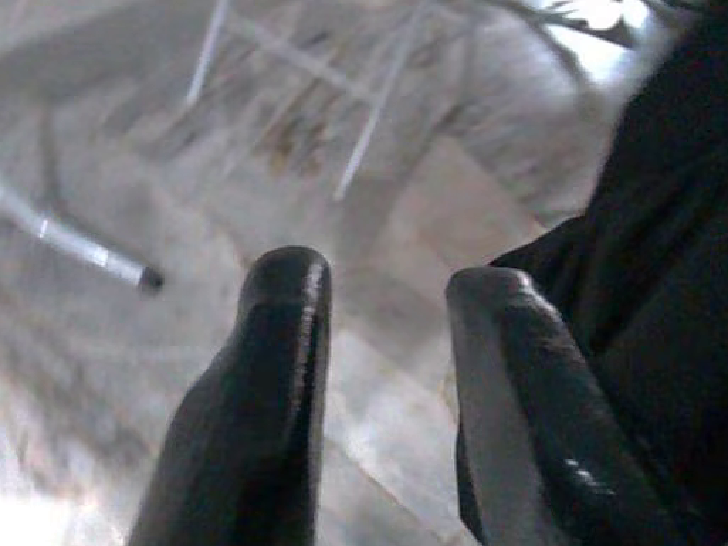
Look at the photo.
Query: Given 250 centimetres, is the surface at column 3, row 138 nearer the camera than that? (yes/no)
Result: yes
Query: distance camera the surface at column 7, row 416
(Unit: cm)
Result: 72.5
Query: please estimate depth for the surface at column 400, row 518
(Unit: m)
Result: 0.700
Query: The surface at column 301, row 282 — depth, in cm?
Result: 8.6
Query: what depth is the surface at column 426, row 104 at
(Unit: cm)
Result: 120.0
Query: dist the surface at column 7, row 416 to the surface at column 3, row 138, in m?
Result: 0.558
